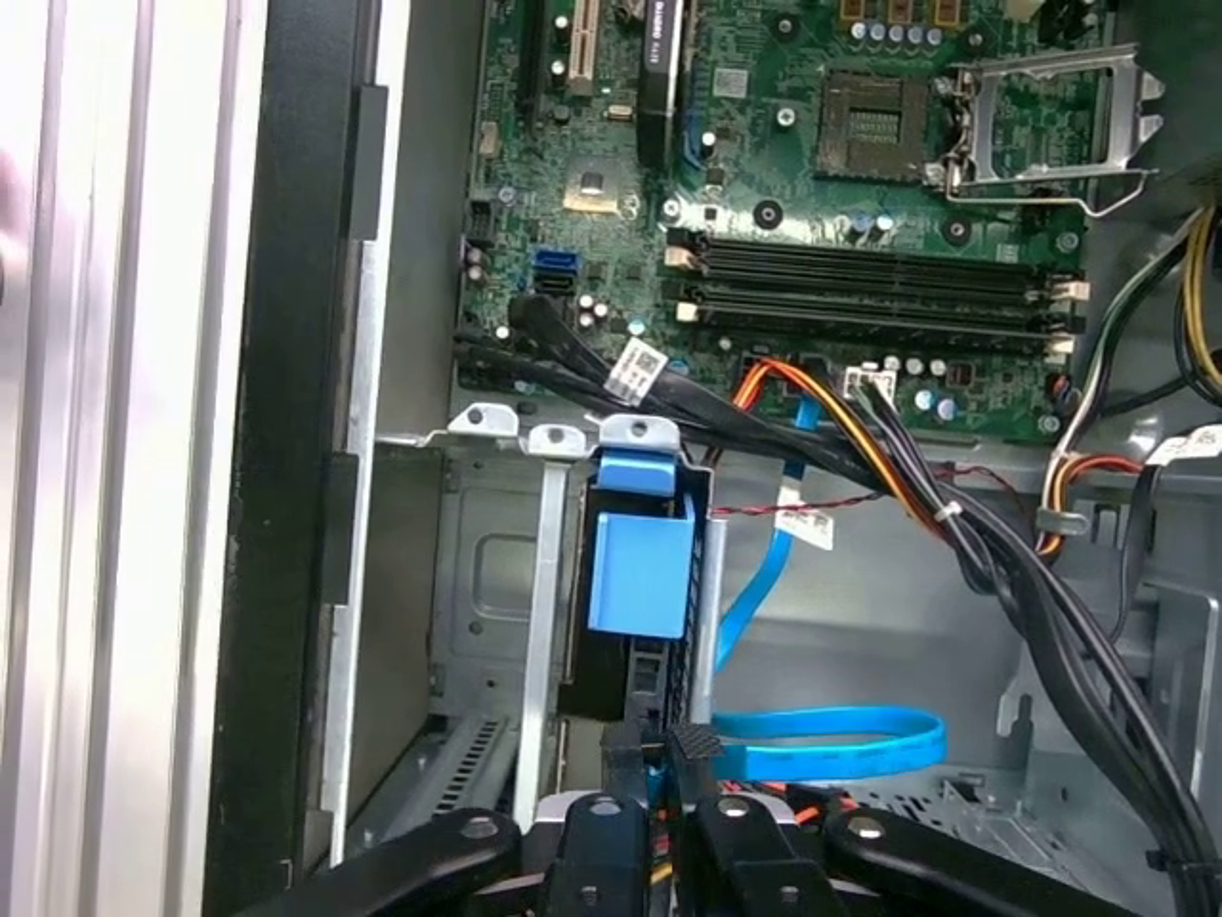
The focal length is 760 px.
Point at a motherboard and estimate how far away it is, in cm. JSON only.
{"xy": [711, 172], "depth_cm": 30.1}
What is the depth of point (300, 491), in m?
0.15
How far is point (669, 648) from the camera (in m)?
0.17
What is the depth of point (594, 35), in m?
0.29
